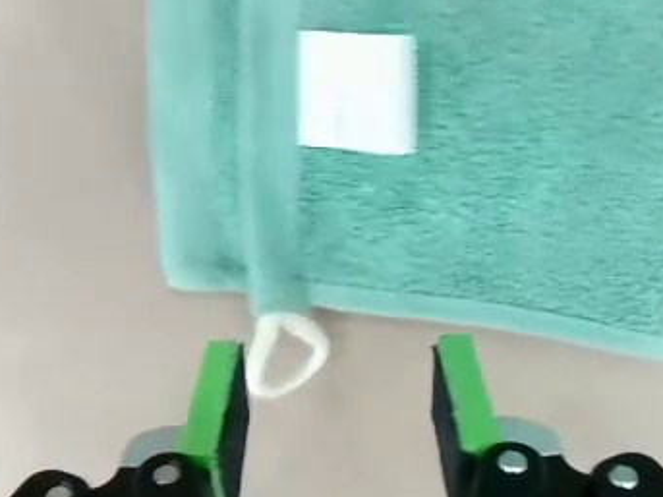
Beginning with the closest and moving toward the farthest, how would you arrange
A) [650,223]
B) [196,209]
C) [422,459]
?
[650,223], [196,209], [422,459]

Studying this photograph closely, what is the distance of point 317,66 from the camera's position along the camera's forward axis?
0.19m

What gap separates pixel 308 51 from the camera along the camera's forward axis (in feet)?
0.62

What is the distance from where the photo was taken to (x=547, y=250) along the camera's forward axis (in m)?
0.20

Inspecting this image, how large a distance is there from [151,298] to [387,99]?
103 millimetres

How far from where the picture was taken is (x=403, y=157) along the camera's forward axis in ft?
0.65

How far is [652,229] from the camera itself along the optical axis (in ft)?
0.63

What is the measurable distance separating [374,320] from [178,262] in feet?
0.21

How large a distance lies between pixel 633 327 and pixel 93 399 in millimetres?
190

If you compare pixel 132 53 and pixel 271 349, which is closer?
pixel 132 53

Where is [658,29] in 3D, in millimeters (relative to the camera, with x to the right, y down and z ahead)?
(90, -59, 171)

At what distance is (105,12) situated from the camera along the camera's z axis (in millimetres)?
193

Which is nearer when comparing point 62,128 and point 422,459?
point 62,128

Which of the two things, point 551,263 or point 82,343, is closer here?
point 551,263

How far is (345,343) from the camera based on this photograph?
0.23 m

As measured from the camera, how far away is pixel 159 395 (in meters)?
0.24

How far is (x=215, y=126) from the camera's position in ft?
0.66

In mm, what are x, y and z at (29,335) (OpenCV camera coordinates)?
(-112, 34, 245)

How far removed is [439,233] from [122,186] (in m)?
0.10

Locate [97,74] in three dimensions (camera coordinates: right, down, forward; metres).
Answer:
(-0.072, -0.052, 0.201)

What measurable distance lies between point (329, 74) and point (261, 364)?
3.87 inches

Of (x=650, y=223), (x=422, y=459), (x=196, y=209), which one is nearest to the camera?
(x=650, y=223)

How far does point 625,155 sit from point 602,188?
12mm
